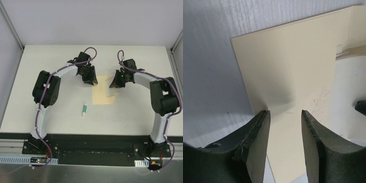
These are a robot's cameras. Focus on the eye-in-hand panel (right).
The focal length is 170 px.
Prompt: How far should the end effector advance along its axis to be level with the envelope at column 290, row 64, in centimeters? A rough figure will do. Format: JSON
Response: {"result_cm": 3}

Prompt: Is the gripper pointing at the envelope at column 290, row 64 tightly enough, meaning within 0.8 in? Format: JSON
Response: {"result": false}

